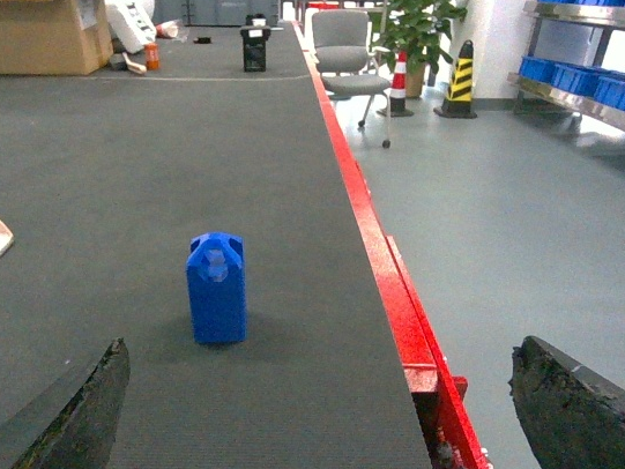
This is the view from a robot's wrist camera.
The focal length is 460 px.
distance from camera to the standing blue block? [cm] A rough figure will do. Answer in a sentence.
By my estimate, the standing blue block is 38 centimetres from the camera.

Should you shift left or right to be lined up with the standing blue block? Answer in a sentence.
Measured against the claw, the standing blue block lies left.

